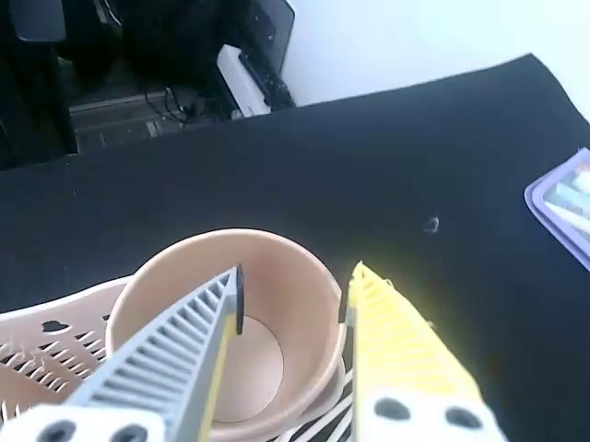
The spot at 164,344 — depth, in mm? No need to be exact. 94 mm
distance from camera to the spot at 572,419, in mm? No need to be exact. 333 mm
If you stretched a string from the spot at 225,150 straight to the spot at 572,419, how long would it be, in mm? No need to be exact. 385 mm
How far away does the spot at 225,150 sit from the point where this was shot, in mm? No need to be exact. 432 mm
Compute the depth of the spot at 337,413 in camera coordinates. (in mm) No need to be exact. 313 mm
